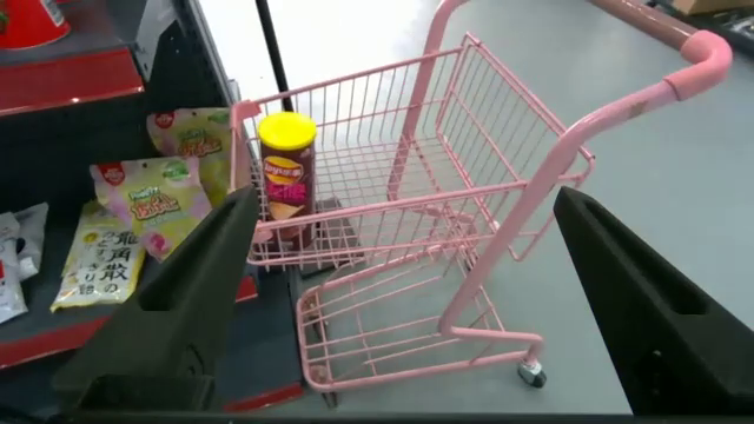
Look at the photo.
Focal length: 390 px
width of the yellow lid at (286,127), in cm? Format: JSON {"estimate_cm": 7}
